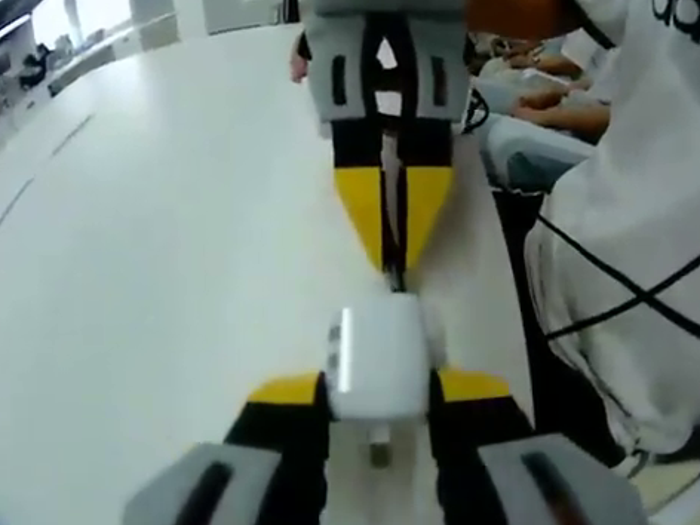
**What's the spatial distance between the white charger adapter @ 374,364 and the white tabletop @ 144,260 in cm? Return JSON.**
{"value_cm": 16.3}

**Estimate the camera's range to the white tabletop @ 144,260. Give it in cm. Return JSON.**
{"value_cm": 17.2}

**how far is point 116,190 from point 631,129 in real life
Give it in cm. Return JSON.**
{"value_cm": 46.4}

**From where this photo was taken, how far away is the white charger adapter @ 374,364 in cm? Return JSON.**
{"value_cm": 9.6}

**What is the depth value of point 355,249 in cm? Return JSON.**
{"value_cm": 17.2}

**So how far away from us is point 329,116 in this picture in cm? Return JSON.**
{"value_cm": 13.0}

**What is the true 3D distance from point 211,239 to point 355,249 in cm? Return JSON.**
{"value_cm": 9.0}

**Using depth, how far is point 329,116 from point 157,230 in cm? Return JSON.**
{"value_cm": 14.4}

